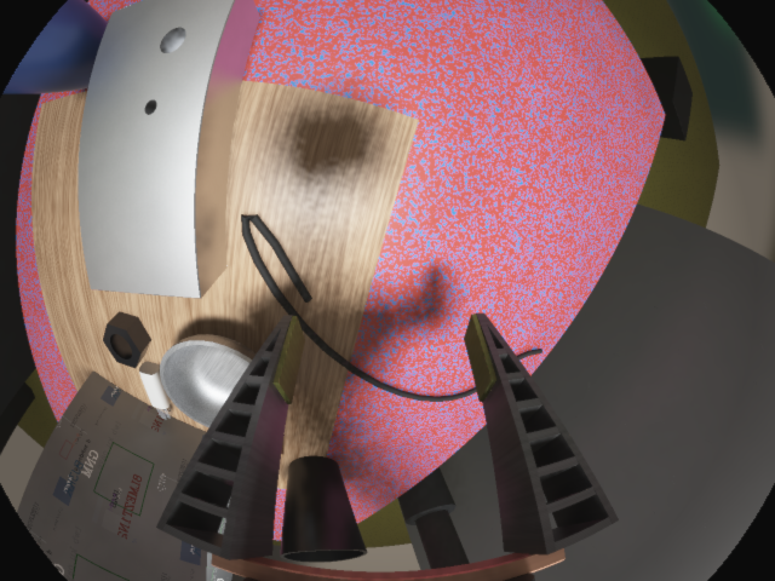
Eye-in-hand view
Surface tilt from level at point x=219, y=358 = 0 deg
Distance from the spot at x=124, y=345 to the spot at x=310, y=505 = 18.7 centimetres
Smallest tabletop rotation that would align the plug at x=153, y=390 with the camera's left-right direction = 76 deg
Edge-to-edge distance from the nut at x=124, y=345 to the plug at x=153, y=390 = 0.6 centimetres
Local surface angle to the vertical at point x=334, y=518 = 7 deg
